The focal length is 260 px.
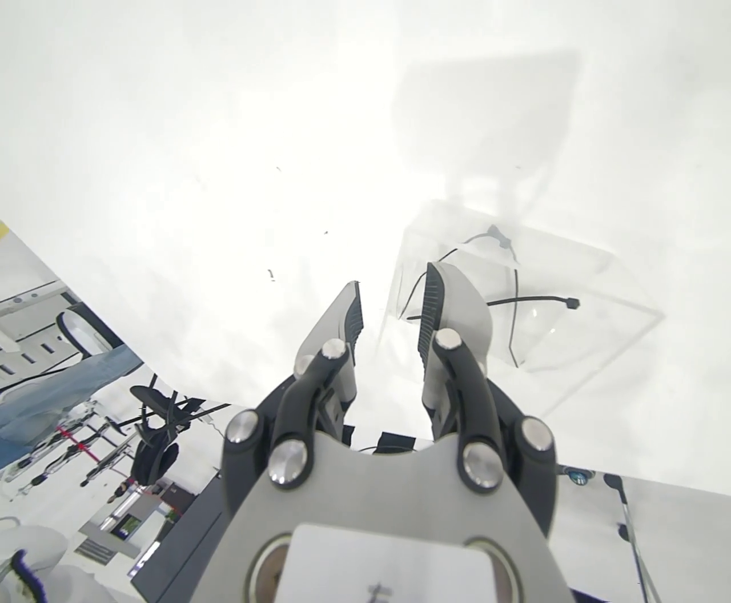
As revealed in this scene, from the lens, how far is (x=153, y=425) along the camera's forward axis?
2.25 m

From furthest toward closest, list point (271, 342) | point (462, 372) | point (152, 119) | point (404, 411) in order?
point (271, 342), point (404, 411), point (152, 119), point (462, 372)

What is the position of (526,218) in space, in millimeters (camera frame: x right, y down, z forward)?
(66, -30, 121)

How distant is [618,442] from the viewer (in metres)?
0.17

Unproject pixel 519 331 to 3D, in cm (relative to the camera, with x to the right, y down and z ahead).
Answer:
(8.0, 3.0, 15.3)

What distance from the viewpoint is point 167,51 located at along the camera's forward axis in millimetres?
145

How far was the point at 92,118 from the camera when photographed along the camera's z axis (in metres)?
0.20

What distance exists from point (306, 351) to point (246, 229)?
149 millimetres

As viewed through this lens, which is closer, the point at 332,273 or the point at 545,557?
the point at 545,557

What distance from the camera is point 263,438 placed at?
0.07 meters

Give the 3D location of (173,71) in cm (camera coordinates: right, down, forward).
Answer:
(-12.6, -12.4, 15.0)

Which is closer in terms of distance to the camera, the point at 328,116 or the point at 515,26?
the point at 515,26

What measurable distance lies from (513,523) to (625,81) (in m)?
0.14

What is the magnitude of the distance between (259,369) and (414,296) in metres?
0.26

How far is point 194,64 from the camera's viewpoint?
0.14 meters

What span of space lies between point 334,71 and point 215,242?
0.17 metres

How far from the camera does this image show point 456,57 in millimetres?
101

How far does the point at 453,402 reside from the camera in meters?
0.07

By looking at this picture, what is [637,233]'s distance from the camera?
108 mm

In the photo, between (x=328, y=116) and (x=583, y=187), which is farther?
(x=328, y=116)

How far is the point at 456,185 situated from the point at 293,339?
21.1cm

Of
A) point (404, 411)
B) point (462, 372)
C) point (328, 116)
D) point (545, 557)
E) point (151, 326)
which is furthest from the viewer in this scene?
point (151, 326)

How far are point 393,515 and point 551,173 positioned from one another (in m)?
0.13
